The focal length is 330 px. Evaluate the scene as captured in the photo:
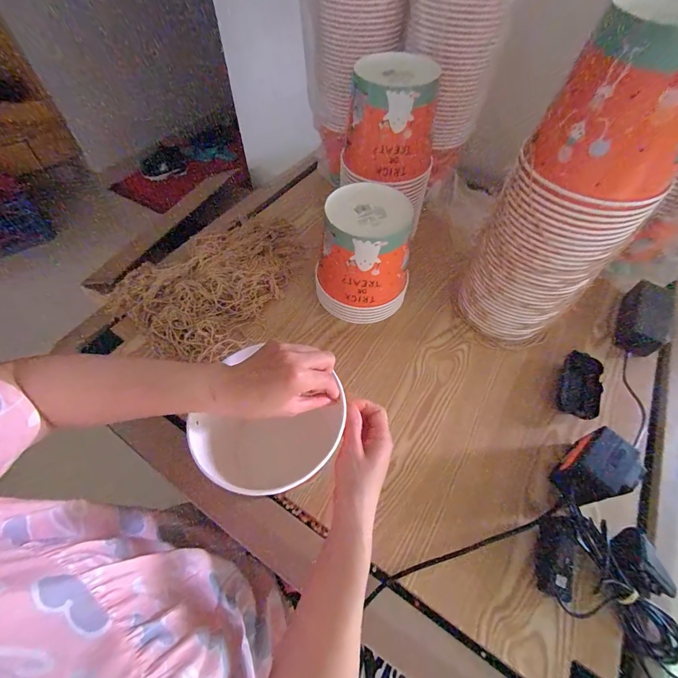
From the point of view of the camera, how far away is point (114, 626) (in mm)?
252

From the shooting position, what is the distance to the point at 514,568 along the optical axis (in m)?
0.385

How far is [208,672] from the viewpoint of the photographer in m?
0.260

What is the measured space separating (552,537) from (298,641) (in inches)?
11.75

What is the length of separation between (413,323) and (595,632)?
0.431 meters

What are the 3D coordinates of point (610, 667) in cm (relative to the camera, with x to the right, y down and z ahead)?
(28.1, 34.0, 34.0)

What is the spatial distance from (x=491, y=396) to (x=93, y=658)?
51.0cm

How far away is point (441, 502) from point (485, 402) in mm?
166

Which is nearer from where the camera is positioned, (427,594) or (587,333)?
(427,594)

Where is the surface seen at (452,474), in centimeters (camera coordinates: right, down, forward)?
(15.3, 18.3, 44.4)

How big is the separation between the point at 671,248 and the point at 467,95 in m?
0.434

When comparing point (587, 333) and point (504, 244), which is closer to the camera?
point (504, 244)

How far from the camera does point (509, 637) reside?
13.82 inches

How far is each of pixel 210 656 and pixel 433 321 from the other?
0.503 m

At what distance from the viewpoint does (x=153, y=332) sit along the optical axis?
0.528 metres

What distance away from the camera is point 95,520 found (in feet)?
1.185

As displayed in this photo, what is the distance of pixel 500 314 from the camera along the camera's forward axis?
51.7 centimetres

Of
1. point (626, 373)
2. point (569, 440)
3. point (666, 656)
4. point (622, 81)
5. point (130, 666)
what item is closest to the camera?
point (130, 666)

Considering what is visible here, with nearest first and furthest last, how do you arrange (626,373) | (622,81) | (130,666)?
(130,666) < (622,81) < (626,373)

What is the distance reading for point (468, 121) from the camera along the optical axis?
0.619 meters

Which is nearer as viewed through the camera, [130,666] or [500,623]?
[130,666]

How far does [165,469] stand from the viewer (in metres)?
0.460

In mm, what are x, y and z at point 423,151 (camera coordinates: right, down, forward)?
(136, -302, 529)
